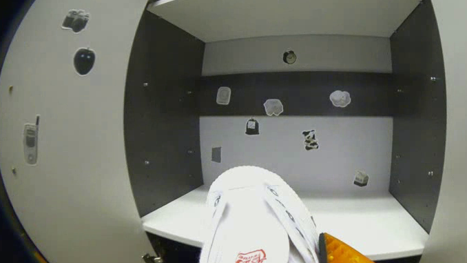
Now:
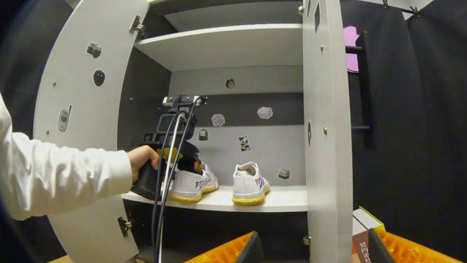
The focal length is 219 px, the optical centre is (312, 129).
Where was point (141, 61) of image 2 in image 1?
[158, 29]
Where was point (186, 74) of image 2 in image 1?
[226, 45]
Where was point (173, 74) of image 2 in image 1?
[208, 45]
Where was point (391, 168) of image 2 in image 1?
out of view
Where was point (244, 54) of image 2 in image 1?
[314, 16]
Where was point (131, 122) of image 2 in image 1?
[146, 119]
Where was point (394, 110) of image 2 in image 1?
out of view
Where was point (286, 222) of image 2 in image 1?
hidden
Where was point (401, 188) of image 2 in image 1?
out of view
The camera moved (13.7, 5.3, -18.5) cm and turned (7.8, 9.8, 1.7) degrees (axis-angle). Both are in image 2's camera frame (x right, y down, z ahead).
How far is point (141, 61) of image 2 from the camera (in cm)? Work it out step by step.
In image 1: (158, 29)
Lens distortion: too large to triangulate
Depth by eye ~ 47.3 cm
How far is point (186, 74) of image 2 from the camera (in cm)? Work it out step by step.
In image 1: (226, 45)
Lens distortion: too large to triangulate
Depth by eye ~ 70.8 cm
